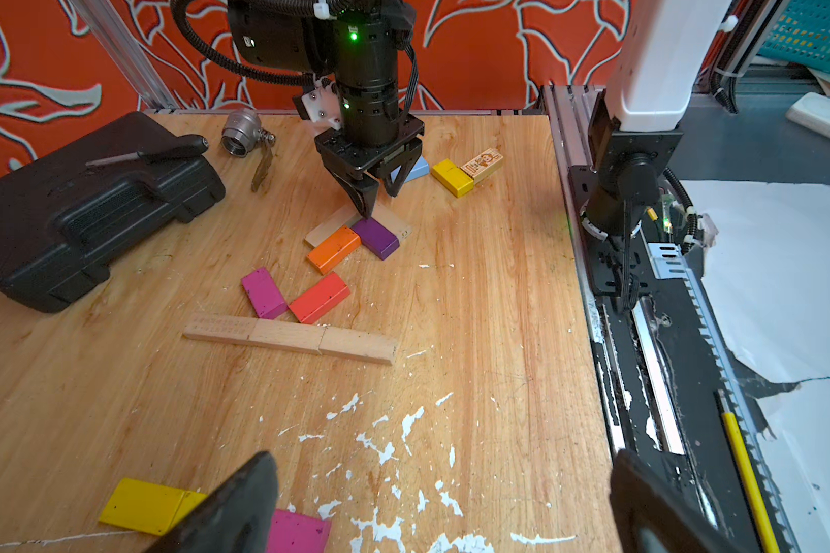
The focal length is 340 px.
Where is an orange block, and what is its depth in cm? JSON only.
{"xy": [343, 242], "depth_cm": 41.9}
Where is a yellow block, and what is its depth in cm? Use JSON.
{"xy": [452, 176], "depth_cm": 47.5}
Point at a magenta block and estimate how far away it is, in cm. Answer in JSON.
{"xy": [299, 534], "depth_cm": 26.3}
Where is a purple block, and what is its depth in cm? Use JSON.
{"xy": [259, 285], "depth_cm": 39.0}
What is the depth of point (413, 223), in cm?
45.0
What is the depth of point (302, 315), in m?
0.366
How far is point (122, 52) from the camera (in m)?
0.593
